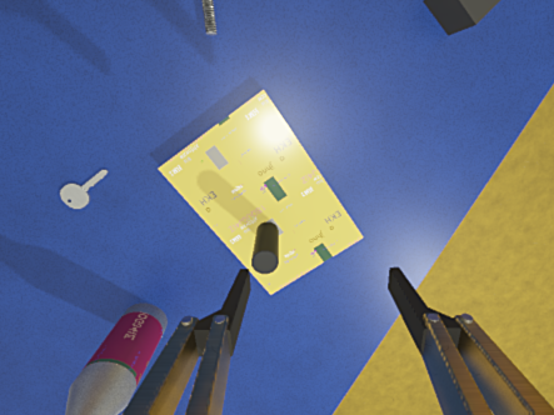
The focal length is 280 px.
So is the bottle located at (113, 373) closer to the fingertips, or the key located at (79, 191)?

The bottle

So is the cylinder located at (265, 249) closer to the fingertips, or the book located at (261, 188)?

The cylinder

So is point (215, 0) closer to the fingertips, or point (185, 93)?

Point (185, 93)

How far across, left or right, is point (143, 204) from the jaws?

180mm to the left

